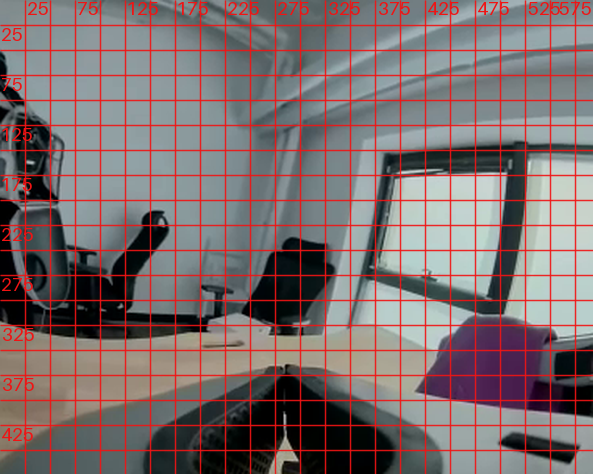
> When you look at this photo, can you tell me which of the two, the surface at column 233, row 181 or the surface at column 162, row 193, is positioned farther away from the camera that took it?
The surface at column 233, row 181
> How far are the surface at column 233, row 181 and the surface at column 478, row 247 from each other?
195 centimeters
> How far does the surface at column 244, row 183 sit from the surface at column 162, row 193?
75 centimeters
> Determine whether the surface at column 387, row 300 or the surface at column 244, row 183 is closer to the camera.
The surface at column 387, row 300
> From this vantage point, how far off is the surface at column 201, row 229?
205 centimeters
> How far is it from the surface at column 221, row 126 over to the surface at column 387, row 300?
199 centimeters
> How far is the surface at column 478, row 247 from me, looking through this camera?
124 centimeters
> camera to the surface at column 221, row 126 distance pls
205 centimeters
